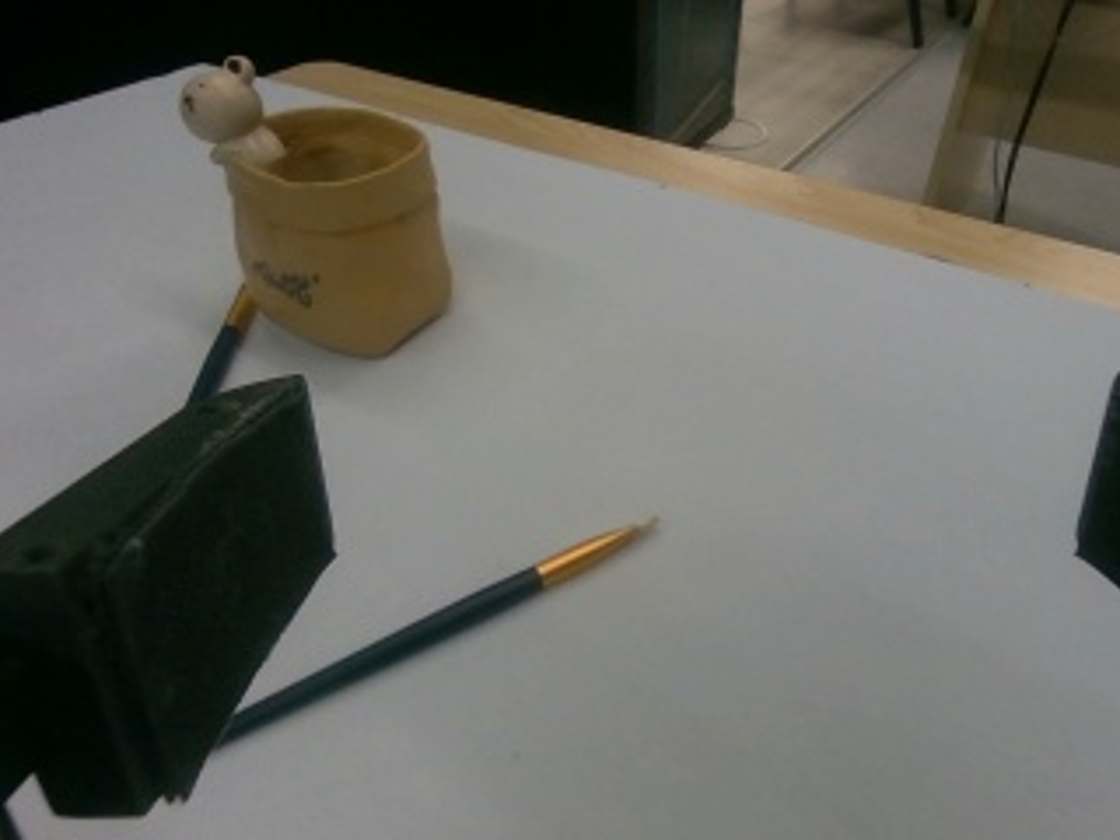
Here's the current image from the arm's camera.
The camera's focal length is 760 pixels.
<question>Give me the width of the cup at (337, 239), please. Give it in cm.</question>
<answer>7.5 cm</answer>
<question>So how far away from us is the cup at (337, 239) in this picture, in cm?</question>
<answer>27.6 cm</answer>
